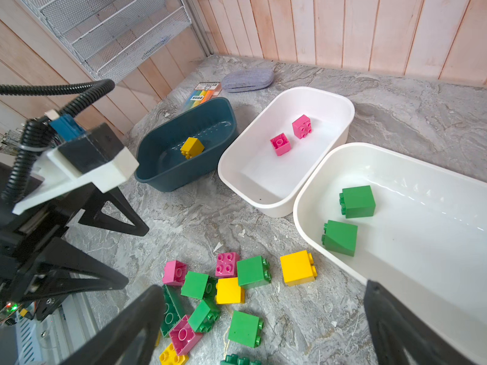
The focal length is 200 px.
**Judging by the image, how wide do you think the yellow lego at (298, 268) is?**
4.2 cm

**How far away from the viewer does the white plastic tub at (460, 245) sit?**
The depth is 25.2 cm.

